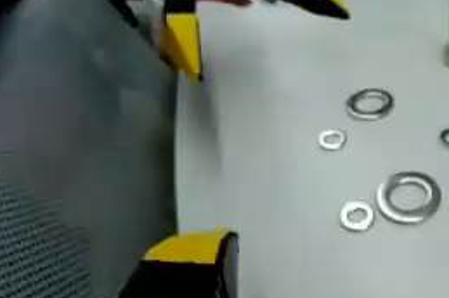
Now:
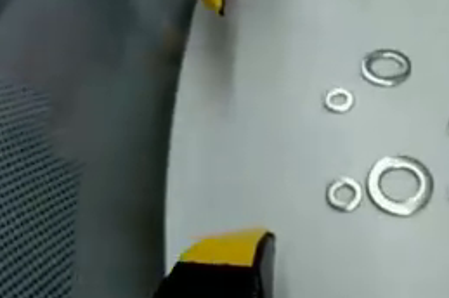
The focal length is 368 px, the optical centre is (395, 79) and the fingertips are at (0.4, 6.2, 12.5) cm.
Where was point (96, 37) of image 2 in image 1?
[90, 119]
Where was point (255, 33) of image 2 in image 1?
[238, 106]
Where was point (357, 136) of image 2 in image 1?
[356, 165]
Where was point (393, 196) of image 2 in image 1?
[404, 208]
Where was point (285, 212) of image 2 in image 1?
[302, 242]
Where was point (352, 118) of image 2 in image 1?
[348, 152]
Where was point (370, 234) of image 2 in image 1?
[388, 246]
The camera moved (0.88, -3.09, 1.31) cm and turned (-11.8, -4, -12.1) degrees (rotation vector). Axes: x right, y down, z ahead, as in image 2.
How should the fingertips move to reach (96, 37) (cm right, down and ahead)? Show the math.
Same point in image 1: (90, 119)
Lens distortion: too large to triangulate
Depth by eye ≈ 19.1 cm
Right of the camera ≈ -20.7 cm
Down from the camera ≈ -2.9 cm
Offset = (right, down, depth) - fingertips = (-20.7, -2.9, 19.1) - (0.4, 6.2, 12.5) = (-21.1, -9.1, 6.6) cm
Between the fingers? no
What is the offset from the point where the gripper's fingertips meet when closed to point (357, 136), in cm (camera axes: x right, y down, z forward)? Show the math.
Same point in image 1: (356, 165)
Lens distortion: small
Corrected for the turn = (356, 165) rotated by (11.8, 4, 12.1) degrees = (374, 81)
Shift in y = 81 - 136 = -55 px
Pixels from centre = 81 - 79 = 2 px
Depth = (focal length × move down - pixels from centre × move ahead) / shift = (368 × (-3.09) - 2 × 1.31) / (-55) = (-1137.12 - 2.62) / (-55) = -1139.74 / (-55) = 20.7 cm
Right of the camera = (x - centre x) × depth / focal length = (357 - 395) × 20.7 / 368 = -2.1 cm
Down from the camera = (y - centre y) × depth / focal length = (136 - 79) × 20.7 / 368 = 3.2 cm
Offset = (right, down, depth) - fingertips = (-2.1, 3.2, 20.7) - (0.4, 6.2, 12.5) = (-2.5, -3.0, 8.2) cm
Between the fingers? no
